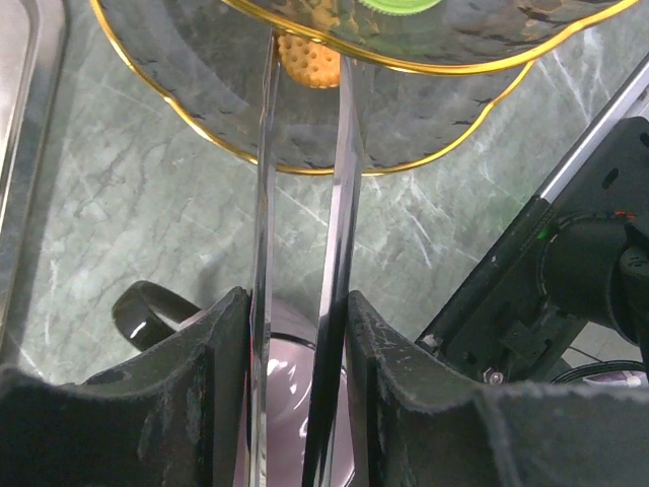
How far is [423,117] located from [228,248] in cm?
13.3

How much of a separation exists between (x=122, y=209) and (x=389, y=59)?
0.176 m

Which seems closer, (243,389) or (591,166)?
(243,389)

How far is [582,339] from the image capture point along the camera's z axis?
295mm

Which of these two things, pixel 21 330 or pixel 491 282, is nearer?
pixel 21 330

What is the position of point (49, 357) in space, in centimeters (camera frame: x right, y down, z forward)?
(-15.2, 6.3, 23.6)

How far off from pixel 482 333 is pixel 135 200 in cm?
22.1

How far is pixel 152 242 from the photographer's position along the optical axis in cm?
24.1

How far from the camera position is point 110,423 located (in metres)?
0.046

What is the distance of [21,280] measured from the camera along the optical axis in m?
0.230

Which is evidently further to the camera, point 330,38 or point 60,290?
point 60,290

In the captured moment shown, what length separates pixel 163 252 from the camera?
9.53 inches

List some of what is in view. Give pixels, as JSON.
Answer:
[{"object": "gold-rimmed glass plate", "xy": [193, 91]}, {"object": "green treat", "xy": [395, 5]}]

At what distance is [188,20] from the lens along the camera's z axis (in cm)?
23.3

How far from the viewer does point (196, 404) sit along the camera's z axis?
0.254ft

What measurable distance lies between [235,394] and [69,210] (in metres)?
0.172

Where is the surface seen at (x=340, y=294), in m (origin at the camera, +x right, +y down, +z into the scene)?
(0.005, 0.016, 0.140)

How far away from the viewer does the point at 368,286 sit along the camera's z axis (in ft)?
0.875
